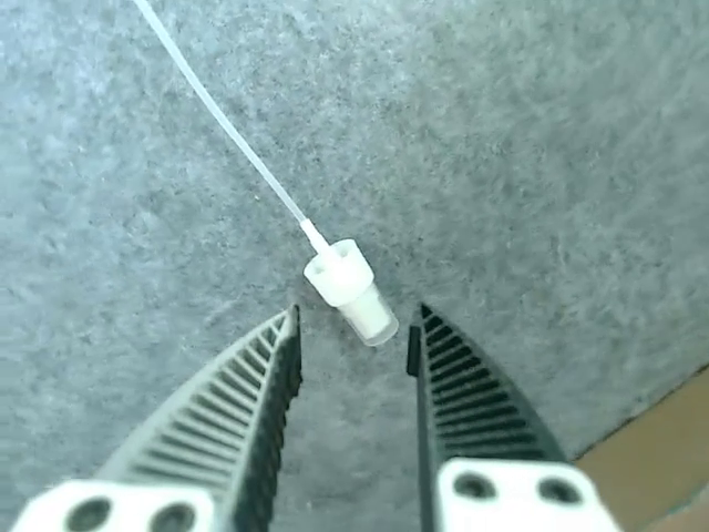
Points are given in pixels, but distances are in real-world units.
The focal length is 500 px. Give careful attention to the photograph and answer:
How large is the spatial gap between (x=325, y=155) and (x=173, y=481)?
0.135 meters

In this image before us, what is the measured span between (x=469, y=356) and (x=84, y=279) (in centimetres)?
15.2

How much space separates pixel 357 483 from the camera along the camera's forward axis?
0.751 feet

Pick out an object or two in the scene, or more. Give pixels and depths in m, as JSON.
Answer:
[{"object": "long thin dip tube", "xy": [222, 123], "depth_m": 0.183}]

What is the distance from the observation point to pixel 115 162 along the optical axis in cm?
18.3

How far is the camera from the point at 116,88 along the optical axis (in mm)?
177

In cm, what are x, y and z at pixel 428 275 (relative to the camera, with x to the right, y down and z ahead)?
(3.0, 0.2, 20.6)

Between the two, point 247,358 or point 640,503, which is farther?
point 640,503

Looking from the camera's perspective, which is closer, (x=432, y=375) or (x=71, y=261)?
(x=432, y=375)

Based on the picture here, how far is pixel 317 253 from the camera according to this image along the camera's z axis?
199 millimetres

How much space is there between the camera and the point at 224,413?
0.319ft

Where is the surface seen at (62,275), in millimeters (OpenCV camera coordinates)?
(-111, 2, 191)

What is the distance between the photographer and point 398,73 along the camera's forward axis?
18.8cm

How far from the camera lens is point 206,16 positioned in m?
0.176

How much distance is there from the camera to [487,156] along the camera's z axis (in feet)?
0.656

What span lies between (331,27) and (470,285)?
4.47 inches

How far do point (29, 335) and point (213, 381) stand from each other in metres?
0.133
